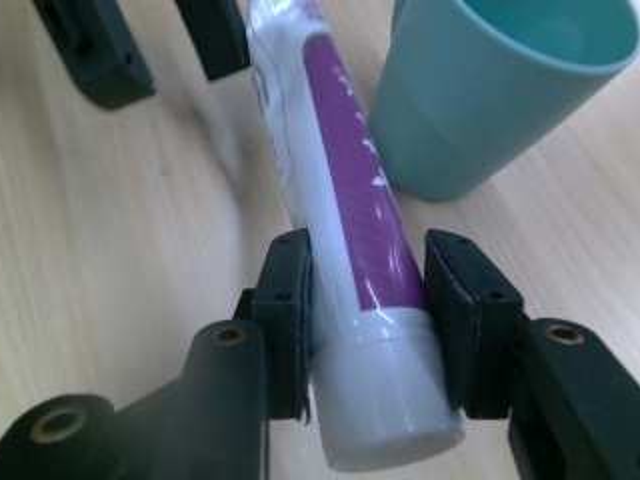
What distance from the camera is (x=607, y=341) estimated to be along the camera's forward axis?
0.214 metres

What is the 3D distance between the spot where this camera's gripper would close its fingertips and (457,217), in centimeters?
13.3

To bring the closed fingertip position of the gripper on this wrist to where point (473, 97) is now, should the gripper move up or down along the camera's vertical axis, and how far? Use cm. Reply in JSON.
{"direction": "up", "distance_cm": 6.0}

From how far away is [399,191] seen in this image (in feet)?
0.749

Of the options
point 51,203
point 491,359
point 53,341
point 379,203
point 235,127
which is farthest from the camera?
point 235,127

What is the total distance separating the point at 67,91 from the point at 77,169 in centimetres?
4.6

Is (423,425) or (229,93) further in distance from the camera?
(229,93)

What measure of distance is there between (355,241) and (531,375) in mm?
41

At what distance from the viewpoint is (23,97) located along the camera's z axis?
0.205 m

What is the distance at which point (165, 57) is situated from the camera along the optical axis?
0.234m

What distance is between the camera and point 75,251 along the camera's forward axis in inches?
7.08

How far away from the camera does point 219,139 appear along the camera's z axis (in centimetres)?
21.8

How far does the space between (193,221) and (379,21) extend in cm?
18.8

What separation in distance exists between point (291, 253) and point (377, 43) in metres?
0.233

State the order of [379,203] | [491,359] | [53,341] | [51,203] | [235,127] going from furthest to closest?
1. [235,127]
2. [51,203]
3. [53,341]
4. [379,203]
5. [491,359]

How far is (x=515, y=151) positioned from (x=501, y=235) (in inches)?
2.22

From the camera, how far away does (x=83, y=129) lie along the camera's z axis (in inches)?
8.05

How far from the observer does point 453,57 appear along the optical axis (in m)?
0.154

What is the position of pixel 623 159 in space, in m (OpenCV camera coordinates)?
(0.199, -0.053, 0.280)

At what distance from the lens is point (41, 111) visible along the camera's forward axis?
0.204 metres

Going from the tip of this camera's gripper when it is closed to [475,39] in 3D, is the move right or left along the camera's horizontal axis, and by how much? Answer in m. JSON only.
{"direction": "right", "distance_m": 0.041}

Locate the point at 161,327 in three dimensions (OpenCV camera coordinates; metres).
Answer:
(-0.063, 0.035, 0.175)

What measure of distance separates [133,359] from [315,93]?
12.0cm

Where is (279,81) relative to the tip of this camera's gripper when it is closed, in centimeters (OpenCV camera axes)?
(-2.6, -6.2, 4.0)

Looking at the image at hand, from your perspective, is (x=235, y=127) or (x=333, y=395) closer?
(x=333, y=395)

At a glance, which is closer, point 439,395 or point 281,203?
point 439,395

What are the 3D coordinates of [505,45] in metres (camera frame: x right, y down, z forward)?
(0.061, -0.064, 0.140)
